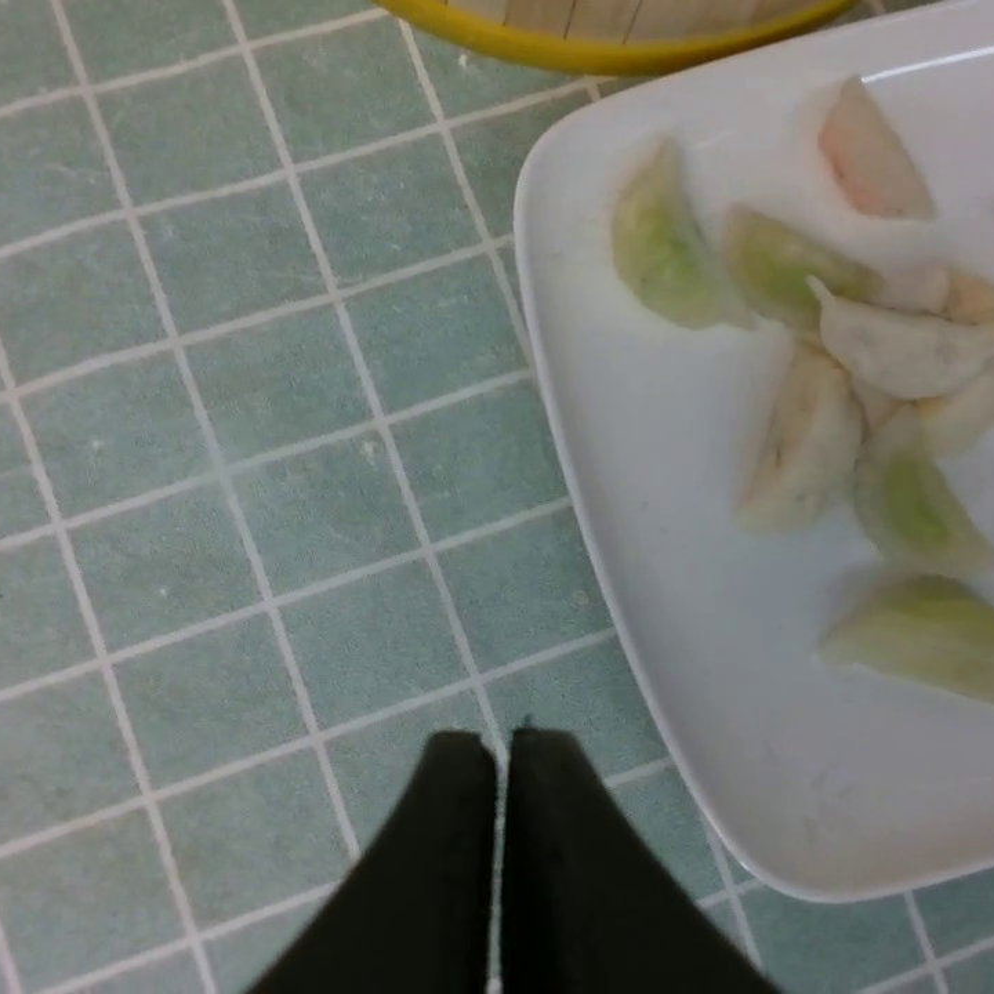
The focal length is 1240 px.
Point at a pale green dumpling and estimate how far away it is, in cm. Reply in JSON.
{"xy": [666, 260], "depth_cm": 35.0}
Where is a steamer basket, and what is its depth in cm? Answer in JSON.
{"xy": [586, 46], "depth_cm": 36.5}
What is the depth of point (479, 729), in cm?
34.9
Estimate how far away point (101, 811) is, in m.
0.34
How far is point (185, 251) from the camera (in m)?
0.36
